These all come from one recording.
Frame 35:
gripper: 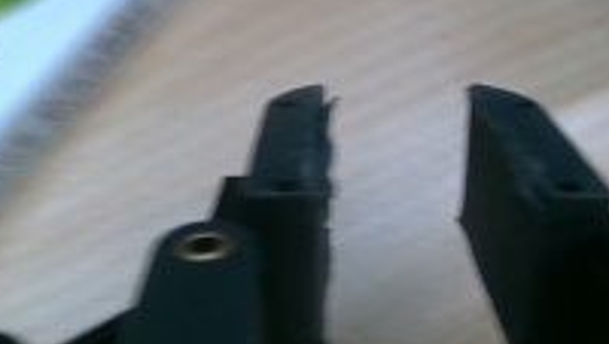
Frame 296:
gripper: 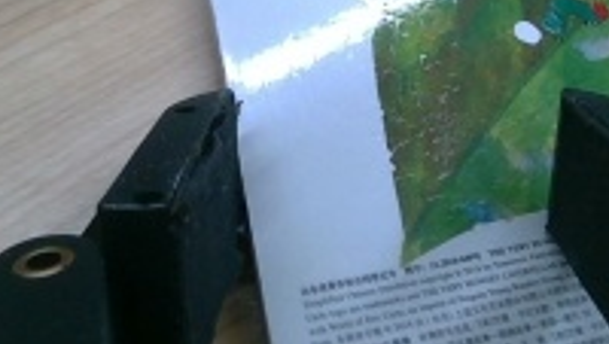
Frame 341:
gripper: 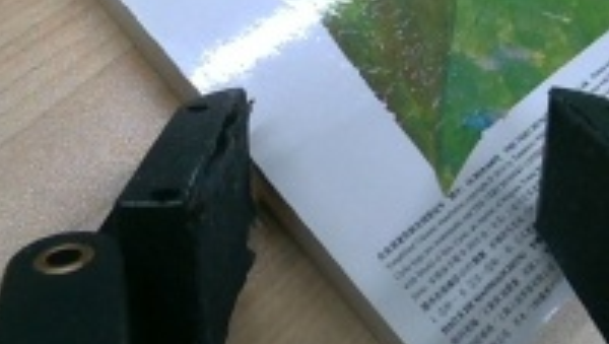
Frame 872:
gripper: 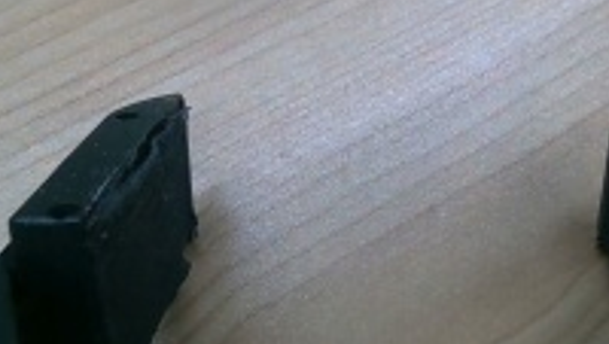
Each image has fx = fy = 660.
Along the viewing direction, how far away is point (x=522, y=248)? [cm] approximately 10.5 centimetres
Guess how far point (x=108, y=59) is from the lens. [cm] approximately 12.2 centimetres
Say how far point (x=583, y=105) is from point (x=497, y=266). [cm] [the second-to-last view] approximately 3.4 centimetres
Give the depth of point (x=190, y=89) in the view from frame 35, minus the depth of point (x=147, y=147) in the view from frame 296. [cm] 7.8 centimetres
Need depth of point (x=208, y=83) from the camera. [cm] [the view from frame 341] approximately 11.6 centimetres
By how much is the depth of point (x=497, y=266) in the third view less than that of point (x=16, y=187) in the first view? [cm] 3.8 centimetres
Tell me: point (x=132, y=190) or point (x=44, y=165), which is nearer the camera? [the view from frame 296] point (x=132, y=190)
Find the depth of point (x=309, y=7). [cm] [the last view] approximately 12.5 centimetres
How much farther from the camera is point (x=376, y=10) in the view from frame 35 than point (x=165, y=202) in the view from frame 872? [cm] 8.2 centimetres
